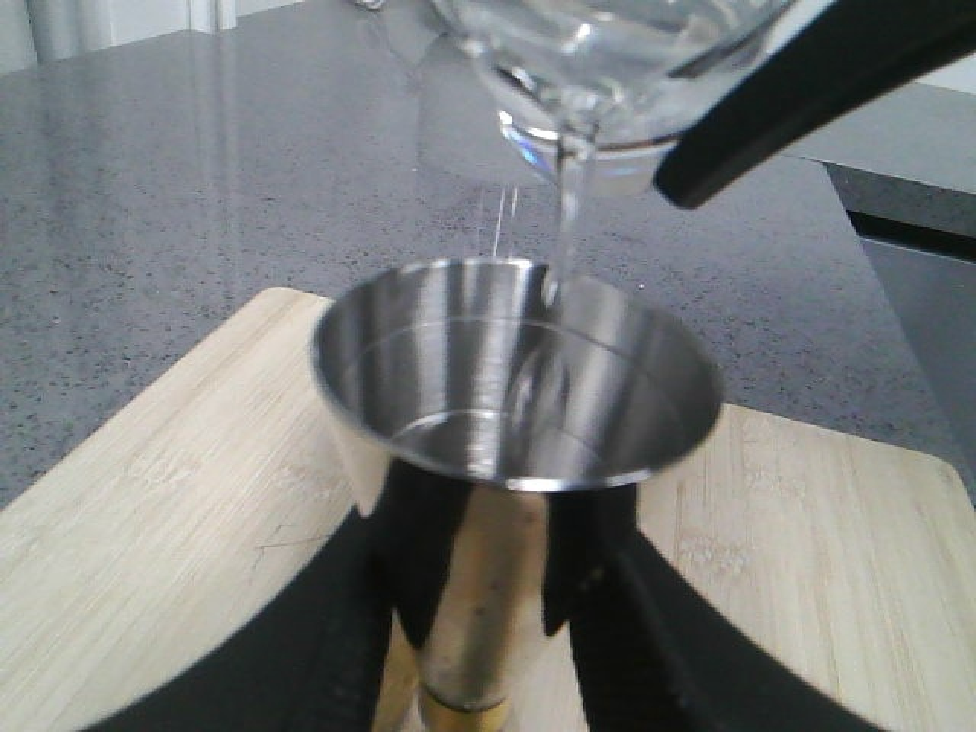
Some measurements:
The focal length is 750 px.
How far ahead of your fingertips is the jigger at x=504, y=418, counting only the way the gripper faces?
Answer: 0.7 centimeters
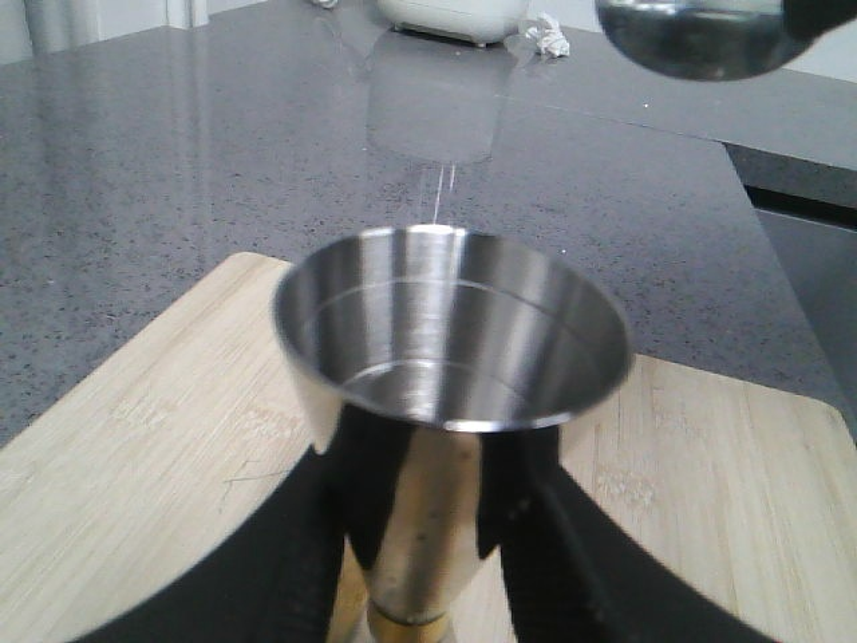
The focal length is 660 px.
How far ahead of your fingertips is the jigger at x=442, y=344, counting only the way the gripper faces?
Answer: 0.8 centimeters
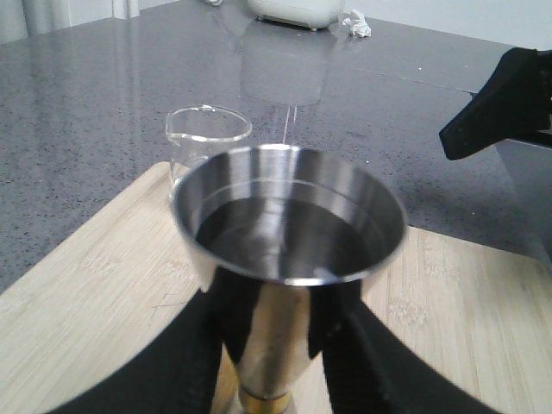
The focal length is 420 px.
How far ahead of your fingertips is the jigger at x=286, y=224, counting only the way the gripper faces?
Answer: 1.0 centimeters
